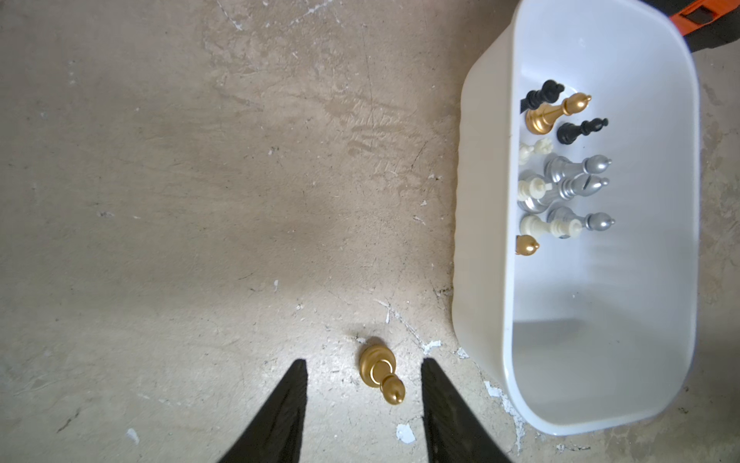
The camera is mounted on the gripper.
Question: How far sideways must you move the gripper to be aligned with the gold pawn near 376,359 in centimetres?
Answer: 0.6 centimetres right

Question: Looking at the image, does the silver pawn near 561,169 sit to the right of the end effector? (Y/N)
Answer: Y

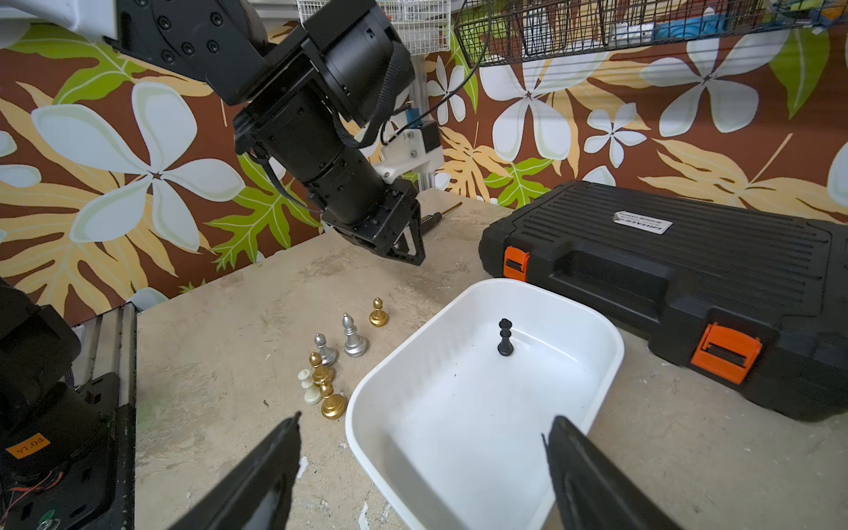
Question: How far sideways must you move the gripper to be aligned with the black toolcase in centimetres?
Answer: 30.4 centimetres right

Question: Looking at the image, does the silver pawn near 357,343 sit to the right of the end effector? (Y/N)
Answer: N

